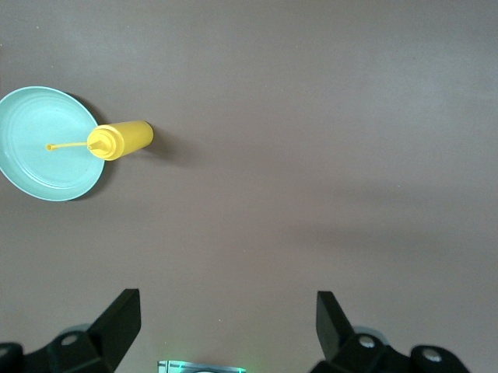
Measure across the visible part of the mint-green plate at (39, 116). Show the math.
Actual size ~ 19.6 cm
Opposite edges: (52, 88), (52, 200)
Size in pixels = 200 - 88 = 112 px
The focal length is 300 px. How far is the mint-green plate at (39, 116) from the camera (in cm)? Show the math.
Distance = focal length * actual size / size in pixels = 300 * 19.6 / 112 = 52.5 cm
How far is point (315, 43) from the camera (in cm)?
48.8
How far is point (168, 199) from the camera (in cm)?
56.2
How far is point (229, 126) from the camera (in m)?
0.524
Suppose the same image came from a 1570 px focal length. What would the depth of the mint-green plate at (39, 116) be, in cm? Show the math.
Distance = focal length * actual size / size in pixels = 1570 * 19.6 / 112 = 274.8 cm
